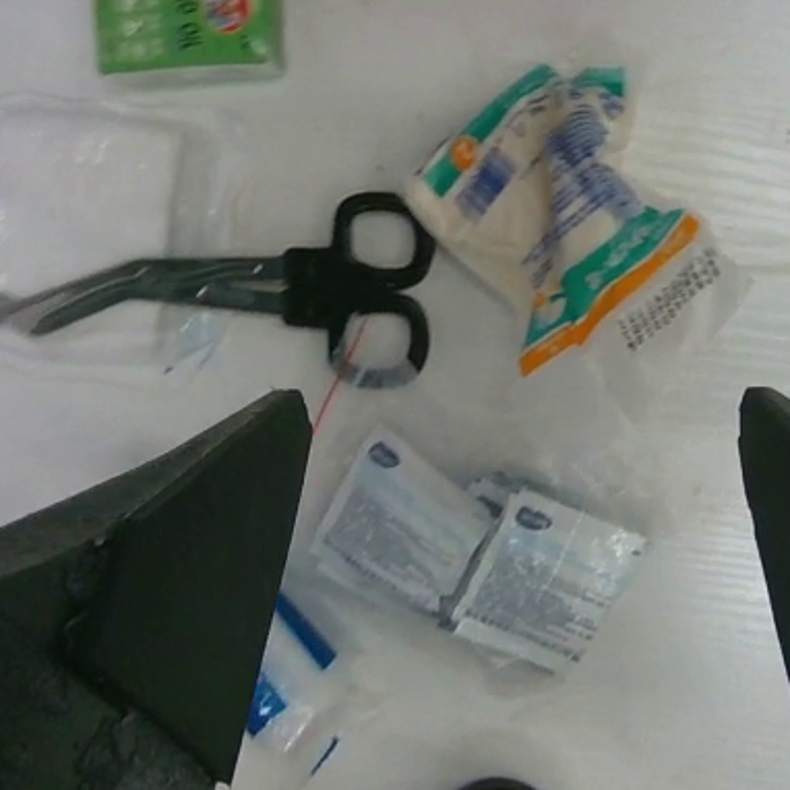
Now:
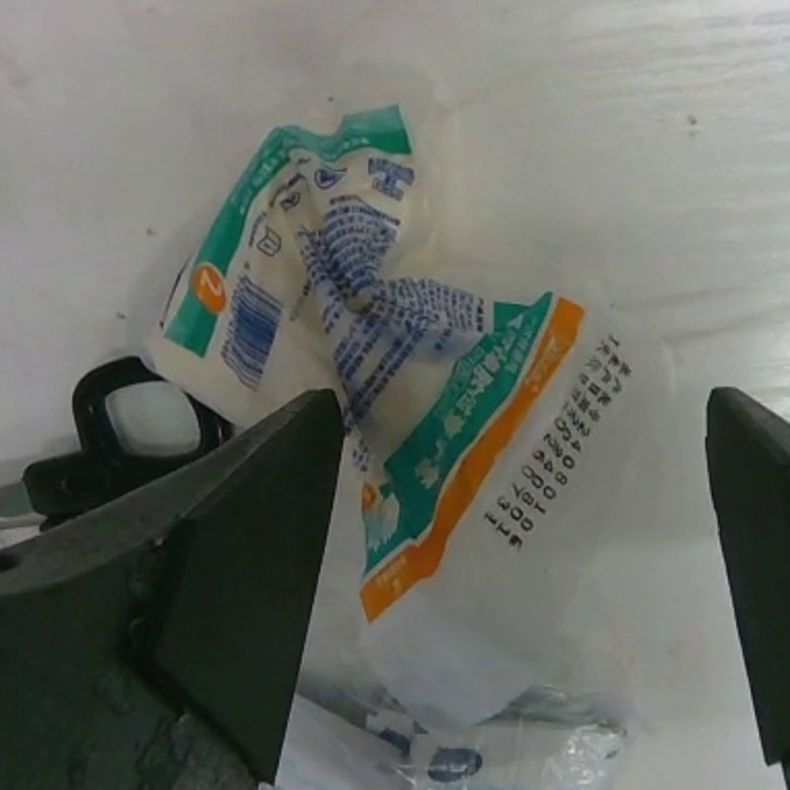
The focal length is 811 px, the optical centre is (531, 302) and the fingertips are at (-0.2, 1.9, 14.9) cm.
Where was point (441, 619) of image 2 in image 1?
[578, 376]
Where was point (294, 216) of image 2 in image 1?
[538, 118]
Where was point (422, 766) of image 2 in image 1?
[512, 512]
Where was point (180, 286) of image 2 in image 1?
[442, 149]
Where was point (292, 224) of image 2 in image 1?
[535, 122]
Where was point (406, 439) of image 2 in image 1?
[585, 257]
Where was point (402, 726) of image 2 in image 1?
[496, 494]
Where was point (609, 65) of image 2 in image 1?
[749, 85]
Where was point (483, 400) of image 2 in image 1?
[634, 252]
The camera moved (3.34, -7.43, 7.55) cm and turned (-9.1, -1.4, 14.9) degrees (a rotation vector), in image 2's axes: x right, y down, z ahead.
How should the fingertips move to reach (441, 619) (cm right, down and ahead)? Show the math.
Same point in image 1: (578, 376)
Lens distortion: small
With the camera's turn undone = (578, 376) rotated by (9.1, 1.4, -14.9) degrees = (598, 231)
Shift in y = 231 - 619 = -388 px
Pixels from centre = 231 - 302 = -71 px
Depth = (focal length * move down - pixels from centre * move ahead) / shift = (811 * (-7.43) - (-71) * 7.55) / (-388) = (-6025.73 - (-536.05)) / (-388) = -5489.68 / (-388) = 14.1 cm
Right of the camera = (x - centre x) * depth / focal length = (441 - 531) * 14.1 / 811 = -1.6 cm
Down from the camera = (y - centre y) * depth / focal length = (619 - 302) * 14.1 / 811 = 5.5 cm
Offset = (right, down, depth) - fingertips = (-1.6, 5.5, 14.1) - (-0.2, 1.9, 14.9) = (-1.4, 3.6, -0.8) cm
Between the fingers? maybe
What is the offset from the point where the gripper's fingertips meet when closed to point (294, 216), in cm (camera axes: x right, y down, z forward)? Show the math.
Same point in image 1: (538, 118)
Lens distortion: small
With the camera's turn undone = (538, 118) rotated by (9.1, 1.4, -14.9) degrees = (491, -20)
Shift in y = -20 - 216 = -236 px
Pixels from centre = -20 - 302 = -322 px
Depth = (focal length * move down - pixels from centre * move ahead) / shift = (811 * (-7.43) - (-322) * 7.55) / (-236) = (-6025.73 - (-2431.1)) / (-236) = -3594.63 / (-236) = 15.2 cm
Right of the camera = (x - centre x) * depth / focal length = (294 - 531) * 15.2 / 811 = -4.4 cm
Down from the camera = (y - centre y) * depth / focal length = (216 - 302) * 15.2 / 811 = -1.6 cm
Offset = (right, down, depth) - fingertips = (-4.4, -1.6, 15.2) - (-0.2, 1.9, 14.9) = (-4.2, -3.5, 0.3) cm
Between the fingers? no
